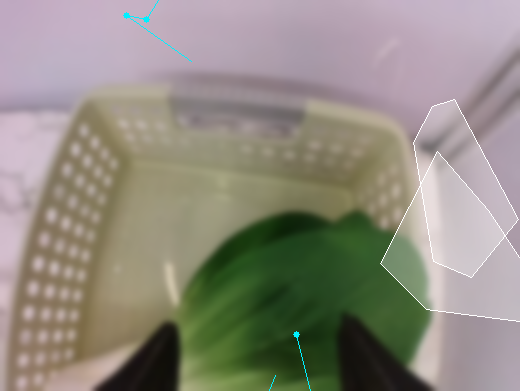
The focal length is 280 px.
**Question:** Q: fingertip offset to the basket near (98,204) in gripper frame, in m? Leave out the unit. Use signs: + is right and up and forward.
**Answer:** (-0.114, 0.000, 0.101)

